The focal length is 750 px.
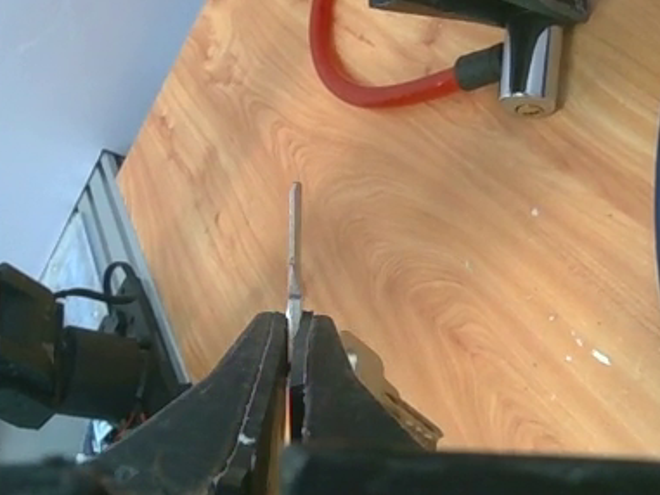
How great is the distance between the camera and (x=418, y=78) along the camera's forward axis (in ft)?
1.254

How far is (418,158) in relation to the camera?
0.384 meters

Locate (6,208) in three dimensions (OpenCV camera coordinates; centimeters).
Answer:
(-33.7, -4.0, 76.2)

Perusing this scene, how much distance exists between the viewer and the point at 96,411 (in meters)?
0.514

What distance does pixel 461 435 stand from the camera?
31.6 centimetres

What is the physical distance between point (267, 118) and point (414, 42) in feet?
0.467

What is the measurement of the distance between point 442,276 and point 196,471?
0.285m

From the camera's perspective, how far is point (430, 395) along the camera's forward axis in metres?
0.335

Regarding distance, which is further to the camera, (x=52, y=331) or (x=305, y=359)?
(x=52, y=331)

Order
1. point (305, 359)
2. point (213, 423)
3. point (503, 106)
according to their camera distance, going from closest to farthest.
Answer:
point (213, 423) → point (305, 359) → point (503, 106)

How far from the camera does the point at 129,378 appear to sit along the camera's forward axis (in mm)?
520

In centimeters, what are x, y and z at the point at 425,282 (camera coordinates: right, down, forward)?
(4.5, 1.7, 35.7)

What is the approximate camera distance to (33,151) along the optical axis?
0.741 m

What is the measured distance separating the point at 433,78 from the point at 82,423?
437 mm

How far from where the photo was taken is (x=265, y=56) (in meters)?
0.548

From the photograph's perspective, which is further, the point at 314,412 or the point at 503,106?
the point at 503,106

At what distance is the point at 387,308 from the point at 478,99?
11.2cm

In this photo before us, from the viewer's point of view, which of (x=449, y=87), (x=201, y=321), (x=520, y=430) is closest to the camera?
(x=520, y=430)

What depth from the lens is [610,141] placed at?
0.297 m

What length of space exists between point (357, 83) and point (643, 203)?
0.198 m

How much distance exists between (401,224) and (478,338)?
84 mm

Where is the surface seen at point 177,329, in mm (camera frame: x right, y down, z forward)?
(-112, 60, 542)

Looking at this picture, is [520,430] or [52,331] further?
[52,331]
